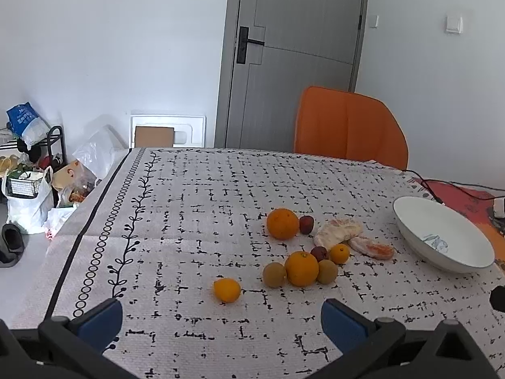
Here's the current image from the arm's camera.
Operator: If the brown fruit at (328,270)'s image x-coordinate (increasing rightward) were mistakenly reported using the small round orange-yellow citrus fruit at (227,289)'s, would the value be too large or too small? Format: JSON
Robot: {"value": "too small"}
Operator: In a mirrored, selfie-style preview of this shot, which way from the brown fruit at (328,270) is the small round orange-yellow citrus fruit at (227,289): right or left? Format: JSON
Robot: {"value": "right"}
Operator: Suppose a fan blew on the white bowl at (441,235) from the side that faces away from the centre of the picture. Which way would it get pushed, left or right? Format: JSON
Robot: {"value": "left"}
